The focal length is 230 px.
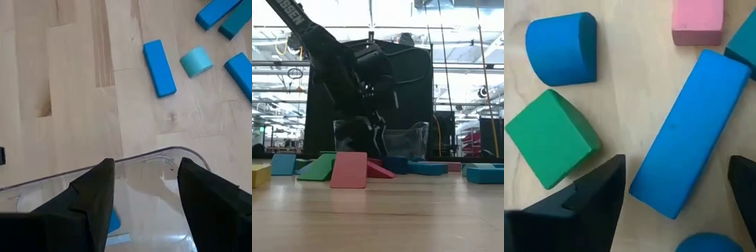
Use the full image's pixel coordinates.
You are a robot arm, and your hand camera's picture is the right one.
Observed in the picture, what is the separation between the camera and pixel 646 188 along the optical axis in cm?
9.7

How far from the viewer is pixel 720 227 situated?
9.9cm

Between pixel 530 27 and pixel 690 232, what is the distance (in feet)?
0.422

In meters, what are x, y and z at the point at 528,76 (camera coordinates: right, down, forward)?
(-0.059, -0.029, 0.142)

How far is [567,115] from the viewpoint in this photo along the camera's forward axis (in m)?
0.107

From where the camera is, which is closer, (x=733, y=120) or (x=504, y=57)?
(x=733, y=120)

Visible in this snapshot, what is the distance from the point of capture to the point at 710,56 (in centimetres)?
9.7

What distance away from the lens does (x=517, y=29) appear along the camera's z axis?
0.150 metres

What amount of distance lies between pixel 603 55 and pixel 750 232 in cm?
11.4

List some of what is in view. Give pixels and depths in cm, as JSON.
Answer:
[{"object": "long blue bar", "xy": [689, 129], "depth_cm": 9.5}, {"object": "pink block", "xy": [698, 19], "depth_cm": 10.2}, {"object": "green block", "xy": [552, 136], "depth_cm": 10.6}]

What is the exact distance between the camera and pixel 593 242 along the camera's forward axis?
68mm

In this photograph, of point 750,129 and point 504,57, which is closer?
point 750,129

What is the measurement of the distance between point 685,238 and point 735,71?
8.0 centimetres

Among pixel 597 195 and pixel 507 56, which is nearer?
pixel 597 195

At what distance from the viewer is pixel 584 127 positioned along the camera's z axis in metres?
0.114

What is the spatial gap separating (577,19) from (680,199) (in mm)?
98

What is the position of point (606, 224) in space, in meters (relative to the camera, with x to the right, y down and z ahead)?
(-0.008, 0.034, 0.079)

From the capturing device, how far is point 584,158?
0.336 ft
